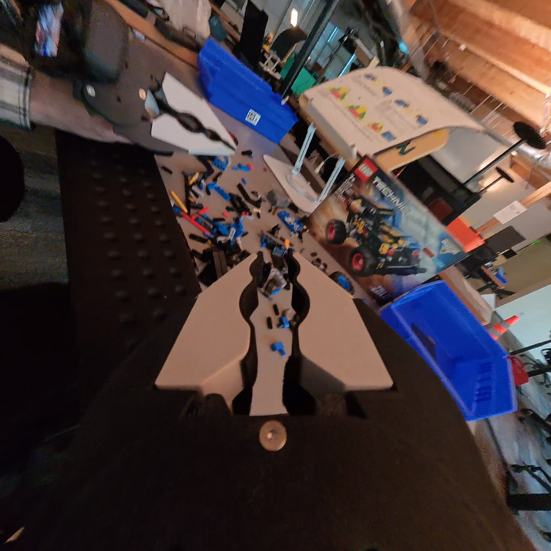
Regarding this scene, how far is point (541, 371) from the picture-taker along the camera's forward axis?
3092 mm

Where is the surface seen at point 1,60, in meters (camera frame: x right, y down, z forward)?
(-0.244, -0.191, 0.206)

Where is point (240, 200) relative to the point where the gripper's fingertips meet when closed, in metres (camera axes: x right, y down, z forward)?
(-0.064, -0.123, 0.271)

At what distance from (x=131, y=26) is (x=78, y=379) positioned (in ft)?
3.04

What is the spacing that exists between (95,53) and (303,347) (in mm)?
219

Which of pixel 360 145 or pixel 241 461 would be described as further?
pixel 360 145

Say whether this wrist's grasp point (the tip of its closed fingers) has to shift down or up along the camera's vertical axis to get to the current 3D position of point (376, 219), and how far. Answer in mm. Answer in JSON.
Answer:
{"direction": "up", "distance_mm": 95}

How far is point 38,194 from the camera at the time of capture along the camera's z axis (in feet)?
3.14

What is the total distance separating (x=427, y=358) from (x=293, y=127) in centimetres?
284.7

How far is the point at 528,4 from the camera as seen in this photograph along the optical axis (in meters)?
3.14

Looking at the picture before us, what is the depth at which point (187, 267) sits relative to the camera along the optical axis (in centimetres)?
24.4

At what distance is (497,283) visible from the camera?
3477 mm

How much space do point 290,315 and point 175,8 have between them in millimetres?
1134

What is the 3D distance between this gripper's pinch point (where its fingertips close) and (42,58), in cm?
21.9

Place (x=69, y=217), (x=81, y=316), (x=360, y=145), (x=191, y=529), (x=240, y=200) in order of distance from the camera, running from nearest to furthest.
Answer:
(x=191, y=529)
(x=81, y=316)
(x=69, y=217)
(x=240, y=200)
(x=360, y=145)

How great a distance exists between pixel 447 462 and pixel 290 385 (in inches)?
8.70

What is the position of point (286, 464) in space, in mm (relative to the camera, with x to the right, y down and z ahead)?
(2, 37, 45)

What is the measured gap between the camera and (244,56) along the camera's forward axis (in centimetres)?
241.9

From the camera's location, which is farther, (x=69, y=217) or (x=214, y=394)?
(x=69, y=217)

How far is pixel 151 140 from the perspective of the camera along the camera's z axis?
0.25 metres

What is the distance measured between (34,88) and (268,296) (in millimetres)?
320

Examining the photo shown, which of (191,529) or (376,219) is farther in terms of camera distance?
(376,219)

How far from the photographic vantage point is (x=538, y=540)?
5.137 ft

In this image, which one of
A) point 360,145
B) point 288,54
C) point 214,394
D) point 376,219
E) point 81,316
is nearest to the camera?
point 214,394

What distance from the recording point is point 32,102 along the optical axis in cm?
22.7

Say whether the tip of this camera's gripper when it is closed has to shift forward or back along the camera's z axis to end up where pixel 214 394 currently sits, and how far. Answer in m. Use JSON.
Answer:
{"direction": "back", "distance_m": 0.093}

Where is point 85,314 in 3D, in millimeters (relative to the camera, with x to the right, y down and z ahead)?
(-140, 29, 170)
